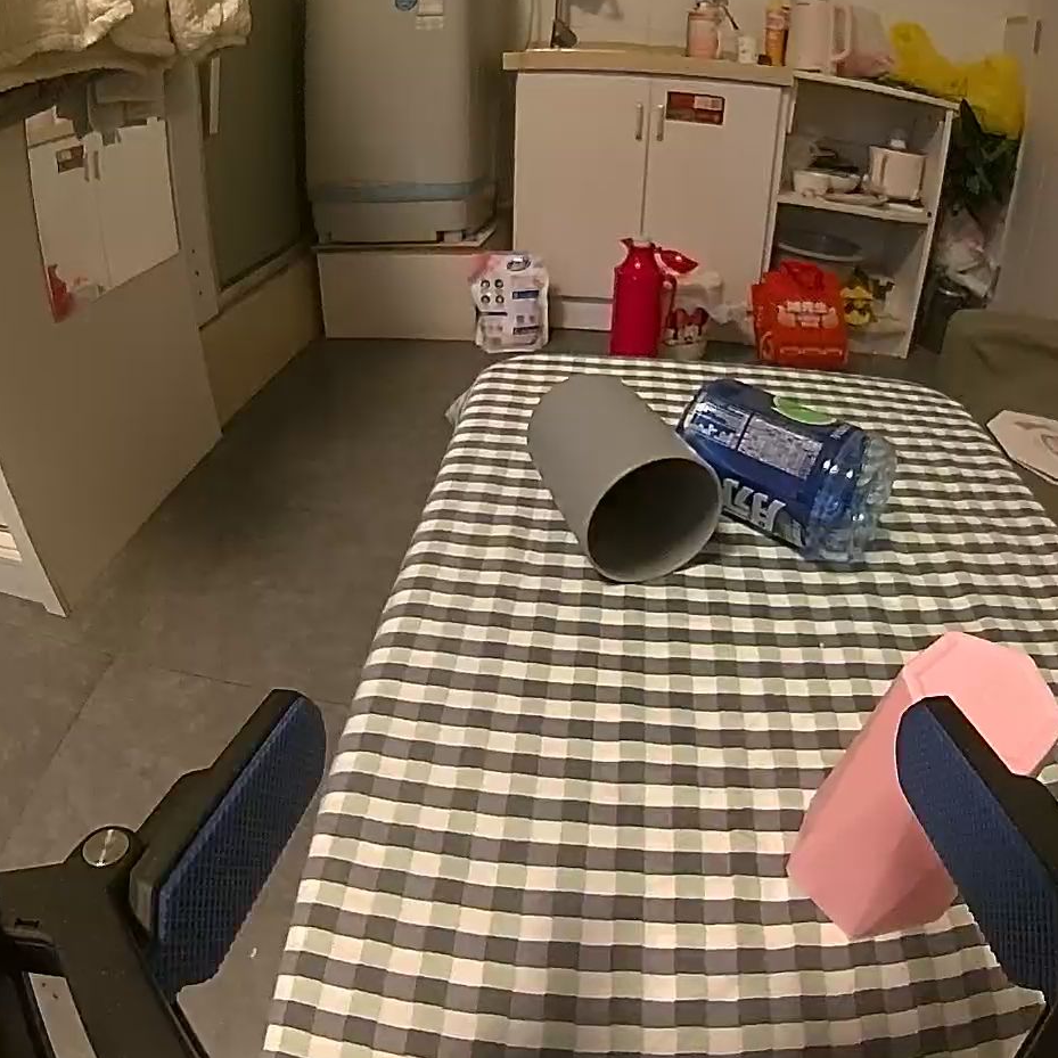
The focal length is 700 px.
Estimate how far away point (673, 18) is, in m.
1.768
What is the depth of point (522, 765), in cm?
24.9
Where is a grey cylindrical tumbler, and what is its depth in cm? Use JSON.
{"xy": [649, 530], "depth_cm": 36.1}
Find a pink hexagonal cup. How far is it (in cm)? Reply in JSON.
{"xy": [864, 859], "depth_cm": 17.9}
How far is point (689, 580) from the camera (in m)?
0.342
